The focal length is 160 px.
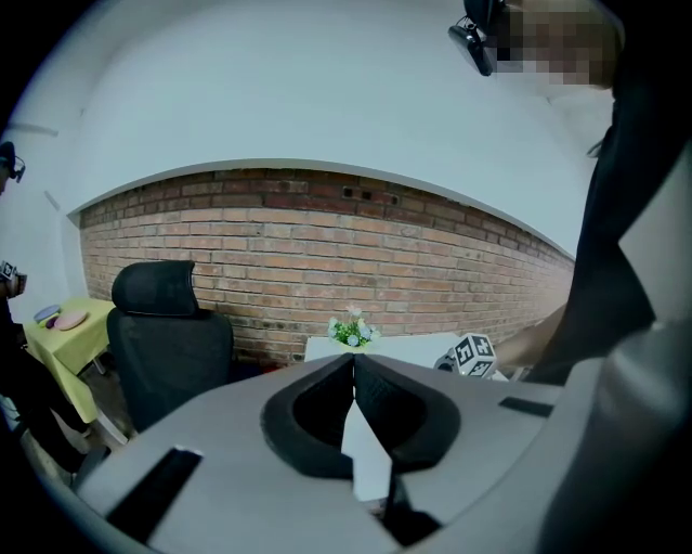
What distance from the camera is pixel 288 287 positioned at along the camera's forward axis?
66.3 cm

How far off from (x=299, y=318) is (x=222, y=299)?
36.9cm

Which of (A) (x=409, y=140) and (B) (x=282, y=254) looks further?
(B) (x=282, y=254)

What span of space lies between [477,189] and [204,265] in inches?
47.37

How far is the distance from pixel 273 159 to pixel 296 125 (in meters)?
0.133

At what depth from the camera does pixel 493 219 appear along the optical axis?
69.4 centimetres

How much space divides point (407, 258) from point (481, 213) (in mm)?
507

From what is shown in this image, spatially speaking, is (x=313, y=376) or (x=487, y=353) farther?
(x=487, y=353)

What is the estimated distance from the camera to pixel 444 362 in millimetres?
365

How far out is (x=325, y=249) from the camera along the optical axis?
64.3 centimetres

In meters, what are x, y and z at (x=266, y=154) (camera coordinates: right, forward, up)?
(-0.244, 0.401, 0.375)

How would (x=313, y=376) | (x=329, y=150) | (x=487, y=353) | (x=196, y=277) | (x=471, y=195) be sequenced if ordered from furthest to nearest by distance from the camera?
1. (x=196, y=277)
2. (x=471, y=195)
3. (x=329, y=150)
4. (x=487, y=353)
5. (x=313, y=376)

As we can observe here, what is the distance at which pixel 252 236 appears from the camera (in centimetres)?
59.5

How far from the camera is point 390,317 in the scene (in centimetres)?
75.7

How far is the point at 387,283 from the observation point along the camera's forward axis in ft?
2.332

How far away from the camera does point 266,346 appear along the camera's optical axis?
720 millimetres

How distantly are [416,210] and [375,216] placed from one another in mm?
191

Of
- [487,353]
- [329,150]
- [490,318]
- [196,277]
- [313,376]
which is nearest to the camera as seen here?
[313,376]

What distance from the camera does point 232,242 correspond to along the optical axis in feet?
1.928

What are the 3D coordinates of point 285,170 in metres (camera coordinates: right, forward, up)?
(-0.236, 0.543, 0.410)

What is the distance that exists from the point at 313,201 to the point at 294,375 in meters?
0.627

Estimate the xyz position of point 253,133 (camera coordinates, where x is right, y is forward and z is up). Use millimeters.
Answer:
(-293, 374, 452)

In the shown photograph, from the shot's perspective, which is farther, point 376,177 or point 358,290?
point 358,290
